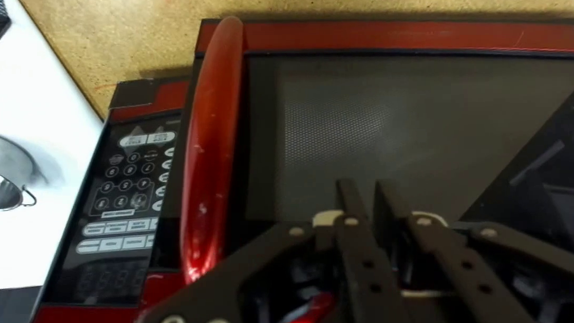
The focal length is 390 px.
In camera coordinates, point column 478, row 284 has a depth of 9.0 centimeters.
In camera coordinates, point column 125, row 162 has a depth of 33.2 centimeters.
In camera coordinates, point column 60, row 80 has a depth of 42.7 centimeters.
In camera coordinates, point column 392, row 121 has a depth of 27.5 centimeters.
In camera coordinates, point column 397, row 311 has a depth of 7.9 centimeters.
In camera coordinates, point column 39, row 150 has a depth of 52.0 centimeters.
